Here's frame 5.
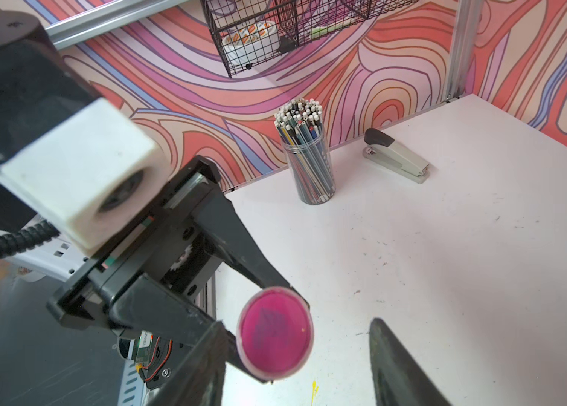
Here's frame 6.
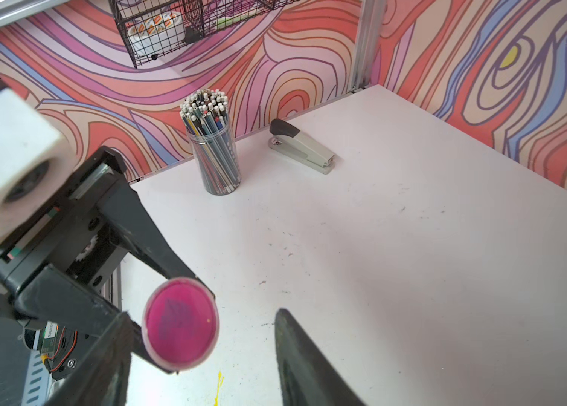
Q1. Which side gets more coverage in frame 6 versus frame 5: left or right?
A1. right

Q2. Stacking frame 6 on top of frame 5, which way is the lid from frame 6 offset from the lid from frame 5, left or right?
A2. left

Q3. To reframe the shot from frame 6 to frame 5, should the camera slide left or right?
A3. left

